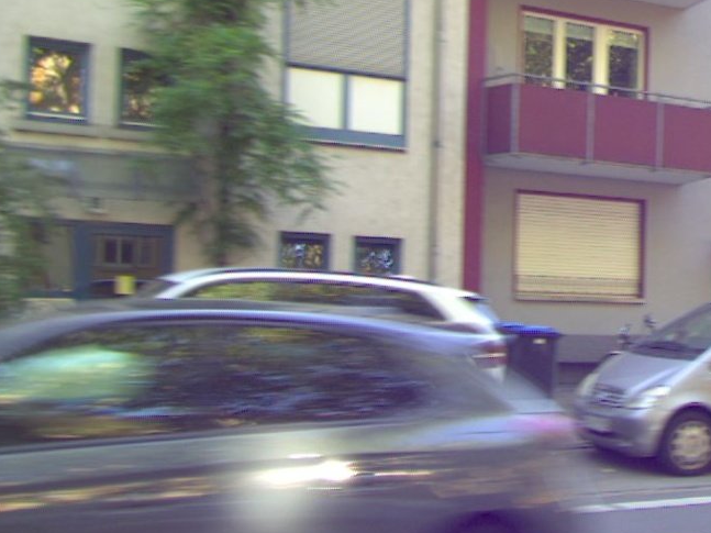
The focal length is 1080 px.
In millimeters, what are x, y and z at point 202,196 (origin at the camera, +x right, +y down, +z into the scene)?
(-1858, -859, 14867)

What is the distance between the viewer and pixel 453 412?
4309 millimetres

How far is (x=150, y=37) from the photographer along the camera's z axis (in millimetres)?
14064

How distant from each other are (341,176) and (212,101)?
201 cm

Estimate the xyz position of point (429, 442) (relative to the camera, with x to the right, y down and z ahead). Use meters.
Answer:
(0.28, 0.65, 4.19)

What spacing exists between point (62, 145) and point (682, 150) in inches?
336

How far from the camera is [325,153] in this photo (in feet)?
50.3

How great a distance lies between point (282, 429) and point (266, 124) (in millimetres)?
10273

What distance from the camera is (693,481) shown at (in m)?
8.27

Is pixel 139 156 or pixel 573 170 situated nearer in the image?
pixel 139 156

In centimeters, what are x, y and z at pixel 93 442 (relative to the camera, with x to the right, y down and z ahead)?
(-83, 56, 390)

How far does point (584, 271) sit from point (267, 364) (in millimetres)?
13065

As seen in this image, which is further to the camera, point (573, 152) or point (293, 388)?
point (573, 152)

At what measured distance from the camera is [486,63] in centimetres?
1648

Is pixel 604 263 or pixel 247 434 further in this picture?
pixel 604 263

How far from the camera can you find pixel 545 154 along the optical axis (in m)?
16.5

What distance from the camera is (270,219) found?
1518cm

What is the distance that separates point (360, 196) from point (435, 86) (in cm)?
189

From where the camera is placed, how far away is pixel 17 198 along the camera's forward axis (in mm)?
14295

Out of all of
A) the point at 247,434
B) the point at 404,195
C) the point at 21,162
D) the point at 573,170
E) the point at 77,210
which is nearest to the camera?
the point at 247,434

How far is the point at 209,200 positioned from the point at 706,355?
7.52m

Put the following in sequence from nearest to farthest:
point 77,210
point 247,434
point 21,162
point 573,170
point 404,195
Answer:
1. point 247,434
2. point 21,162
3. point 77,210
4. point 404,195
5. point 573,170

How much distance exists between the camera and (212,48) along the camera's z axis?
14.3 meters
